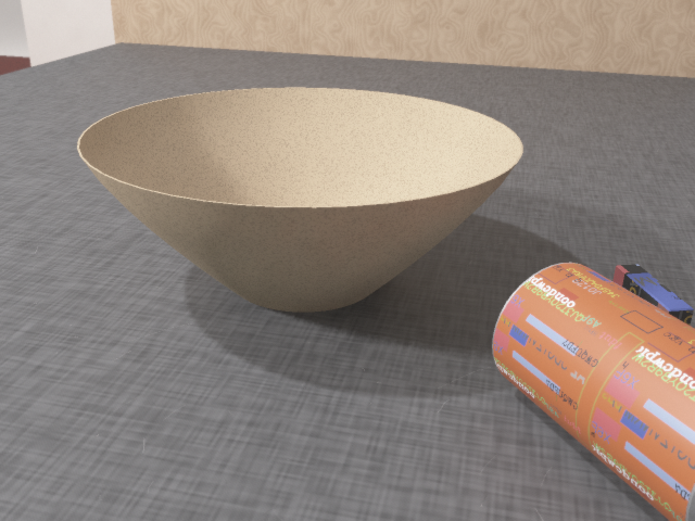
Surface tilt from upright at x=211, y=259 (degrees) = 41°
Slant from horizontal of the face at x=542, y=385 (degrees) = 84°
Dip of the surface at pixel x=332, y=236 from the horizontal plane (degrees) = 54°
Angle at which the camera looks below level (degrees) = 25°
